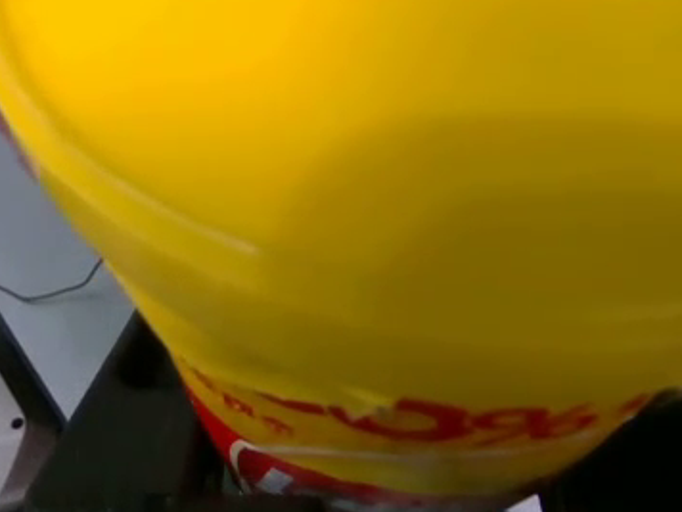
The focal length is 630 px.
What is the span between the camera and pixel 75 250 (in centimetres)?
138.0

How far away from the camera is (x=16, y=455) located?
1.278 feet

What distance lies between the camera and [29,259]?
1.373 meters

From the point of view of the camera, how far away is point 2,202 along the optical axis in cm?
145.0

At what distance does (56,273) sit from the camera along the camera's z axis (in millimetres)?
1354
